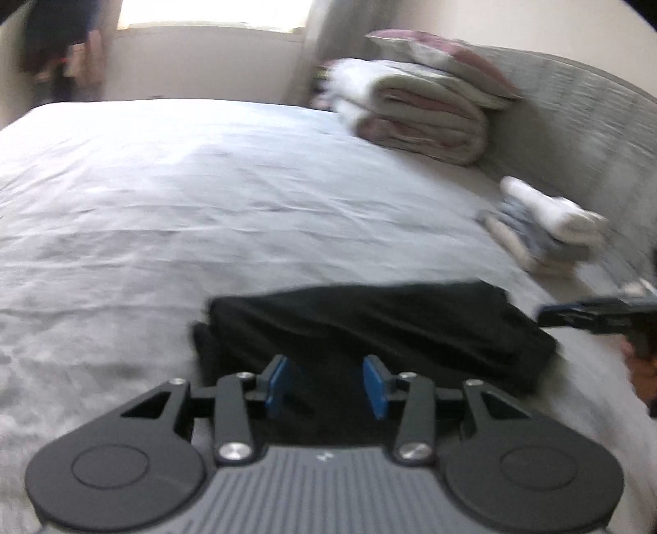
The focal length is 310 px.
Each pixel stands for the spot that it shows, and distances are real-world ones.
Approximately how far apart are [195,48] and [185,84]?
281 mm

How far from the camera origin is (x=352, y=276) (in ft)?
1.04

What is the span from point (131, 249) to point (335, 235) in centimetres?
23.8

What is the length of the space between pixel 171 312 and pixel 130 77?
2304 millimetres

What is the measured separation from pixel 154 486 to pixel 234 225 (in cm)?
32.2

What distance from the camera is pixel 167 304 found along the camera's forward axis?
0.743ft

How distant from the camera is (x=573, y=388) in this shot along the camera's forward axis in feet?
0.83

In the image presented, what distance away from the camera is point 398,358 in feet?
0.70

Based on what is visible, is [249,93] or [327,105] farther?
[249,93]

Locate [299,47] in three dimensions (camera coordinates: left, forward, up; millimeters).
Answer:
(177, 1724, 1771)

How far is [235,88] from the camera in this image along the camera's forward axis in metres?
1.80

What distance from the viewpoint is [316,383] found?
189 millimetres

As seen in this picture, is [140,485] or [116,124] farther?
[116,124]

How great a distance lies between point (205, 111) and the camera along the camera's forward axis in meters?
0.83

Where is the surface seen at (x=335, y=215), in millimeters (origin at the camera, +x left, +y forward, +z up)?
(-16, 415, 102)

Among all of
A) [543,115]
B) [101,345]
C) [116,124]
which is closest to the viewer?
[101,345]

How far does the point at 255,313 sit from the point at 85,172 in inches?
17.17

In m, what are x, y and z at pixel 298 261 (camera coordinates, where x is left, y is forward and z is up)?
(0.026, 0.312, 0.029)

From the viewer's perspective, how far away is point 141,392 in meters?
0.16

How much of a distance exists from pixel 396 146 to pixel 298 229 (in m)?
0.72

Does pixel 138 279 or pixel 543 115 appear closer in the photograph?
pixel 138 279

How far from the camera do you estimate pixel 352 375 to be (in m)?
0.20

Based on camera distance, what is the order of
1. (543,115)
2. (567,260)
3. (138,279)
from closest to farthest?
1. (138,279)
2. (567,260)
3. (543,115)
